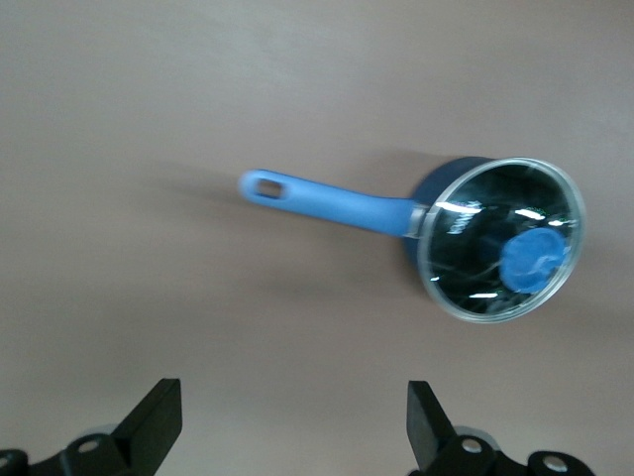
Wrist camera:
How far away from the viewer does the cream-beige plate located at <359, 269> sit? I can't tell, because I don't see any cream-beige plate.
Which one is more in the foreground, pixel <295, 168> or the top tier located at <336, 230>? This photo doesn't show any top tier.
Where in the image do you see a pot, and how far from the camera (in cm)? <495, 239>, 35.7 cm
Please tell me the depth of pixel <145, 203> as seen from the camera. About 41.0 cm.
